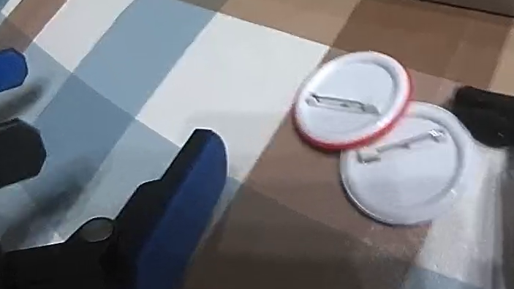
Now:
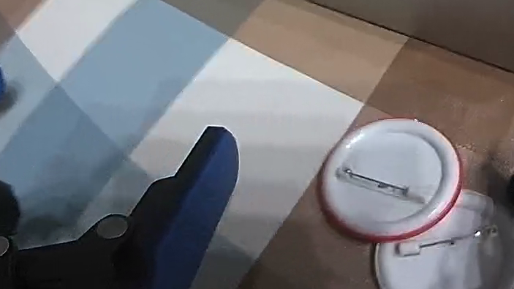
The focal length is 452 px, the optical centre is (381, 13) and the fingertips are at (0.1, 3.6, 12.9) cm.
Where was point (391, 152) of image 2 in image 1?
[351, 76]
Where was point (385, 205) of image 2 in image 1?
[347, 119]
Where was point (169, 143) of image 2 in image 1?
[168, 102]
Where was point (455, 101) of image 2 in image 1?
[406, 35]
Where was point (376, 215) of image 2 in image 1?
[339, 128]
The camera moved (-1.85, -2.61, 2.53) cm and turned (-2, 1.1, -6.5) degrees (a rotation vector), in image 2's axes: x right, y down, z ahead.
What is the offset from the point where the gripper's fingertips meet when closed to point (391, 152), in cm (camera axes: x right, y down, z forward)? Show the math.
Match in image 1: (351, 76)
Lens distortion: small
Corrected for the turn = (351, 76) rotated by (2, -1.1, 6.5) degrees = (336, 56)
Disparity in y = 56 − 152 = -96 px
Pixels from centre = 56 − 13 = 43 px
Depth = (focal length × move down − pixels from centre × move ahead) ÷ disparity = (452 × (-2.61) − 43 × 2.53) ÷ (-96) = (-1179.72 − 108.79) ÷ (-96) = -1288.51 ÷ (-96) = 13.4 cm
Right of the camera ≈ 0.3 cm
Down from the camera ≈ 4.3 cm
From the fingertips = (right, down, depth) − fingertips = (0.3, 4.3, 13.4) − (0.1, 3.6, 12.9) = (0.2, 0.7, 0.5) cm
Would the fingertips close on that exact spot? yes
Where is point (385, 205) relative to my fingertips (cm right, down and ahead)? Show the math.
Match in image 1: (347, 119)
Lens distortion: too large to triangulate
Estimated depth ≈ 11.8 cm
Right of the camera ≈ 0.1 cm
Down from the camera ≈ 5.3 cm
From the fingertips = (right, down, depth) − fingertips = (0.1, 5.3, 11.8) − (0.1, 3.6, 12.9) = (0.0, 1.7, -1.1) cm
Would the fingertips close on that exact spot? maybe
